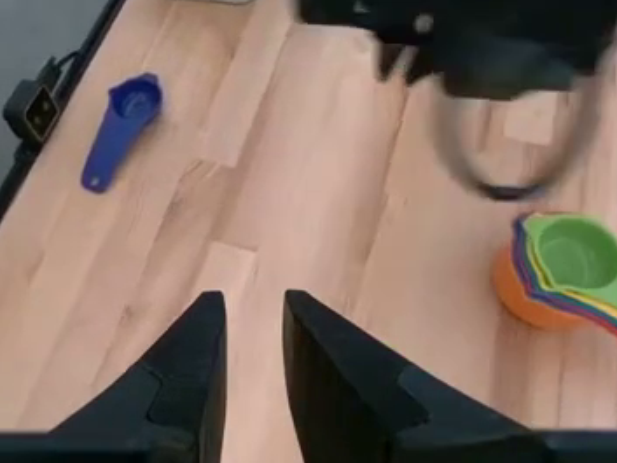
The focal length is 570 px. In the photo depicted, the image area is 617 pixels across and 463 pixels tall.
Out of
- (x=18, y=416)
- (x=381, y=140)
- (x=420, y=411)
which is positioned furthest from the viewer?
(x=381, y=140)

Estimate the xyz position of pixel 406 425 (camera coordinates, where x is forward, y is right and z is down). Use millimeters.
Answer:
(62, 10, 20)

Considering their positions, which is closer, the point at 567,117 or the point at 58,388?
the point at 58,388

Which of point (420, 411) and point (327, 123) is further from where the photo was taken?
point (327, 123)

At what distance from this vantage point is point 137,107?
0.551 m

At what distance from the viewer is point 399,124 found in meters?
0.573

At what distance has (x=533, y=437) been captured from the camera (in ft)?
0.134

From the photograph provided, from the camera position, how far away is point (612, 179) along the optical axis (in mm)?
557

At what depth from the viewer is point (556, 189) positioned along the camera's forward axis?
0.551 m

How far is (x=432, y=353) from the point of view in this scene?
0.477m

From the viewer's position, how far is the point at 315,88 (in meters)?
0.588

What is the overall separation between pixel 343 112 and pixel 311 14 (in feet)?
0.922

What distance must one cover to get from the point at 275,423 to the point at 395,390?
1.300 feet

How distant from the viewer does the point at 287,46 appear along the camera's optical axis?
611mm

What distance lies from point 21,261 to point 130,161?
141 millimetres

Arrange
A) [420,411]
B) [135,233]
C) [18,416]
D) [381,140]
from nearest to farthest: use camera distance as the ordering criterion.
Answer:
[420,411] → [18,416] → [135,233] → [381,140]

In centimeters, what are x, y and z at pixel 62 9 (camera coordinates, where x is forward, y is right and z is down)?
(172.7, -80.6, -73.2)

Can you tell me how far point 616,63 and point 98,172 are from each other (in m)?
0.521

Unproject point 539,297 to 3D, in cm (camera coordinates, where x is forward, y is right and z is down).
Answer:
(45.2, 16.5, 4.8)

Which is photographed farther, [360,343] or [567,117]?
[567,117]

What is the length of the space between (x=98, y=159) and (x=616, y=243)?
0.428m

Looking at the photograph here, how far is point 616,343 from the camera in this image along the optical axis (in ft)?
1.612

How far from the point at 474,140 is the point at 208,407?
1.775ft
